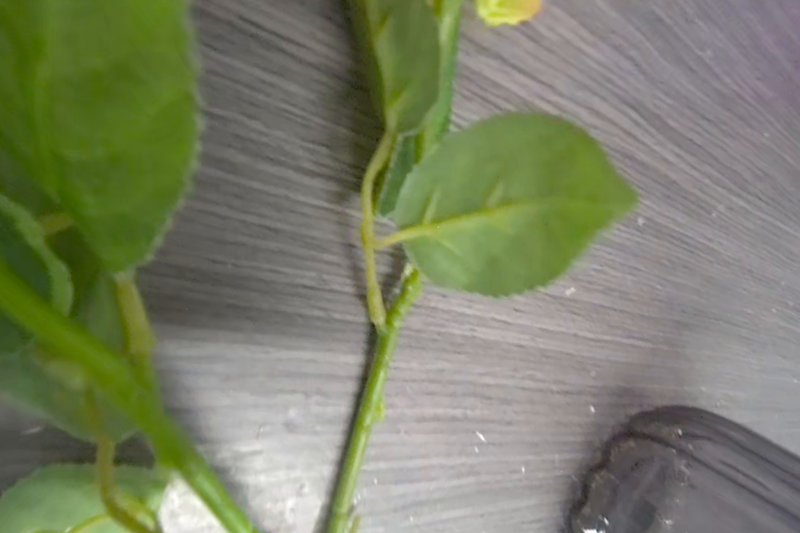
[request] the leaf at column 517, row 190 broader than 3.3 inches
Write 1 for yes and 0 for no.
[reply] 0
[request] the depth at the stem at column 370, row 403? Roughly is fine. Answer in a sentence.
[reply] Along the camera's viewing axis, the stem at column 370, row 403 is 5 inches out.
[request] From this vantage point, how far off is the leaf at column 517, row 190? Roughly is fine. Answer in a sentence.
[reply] The range from the camera to the leaf at column 517, row 190 is 4 inches.
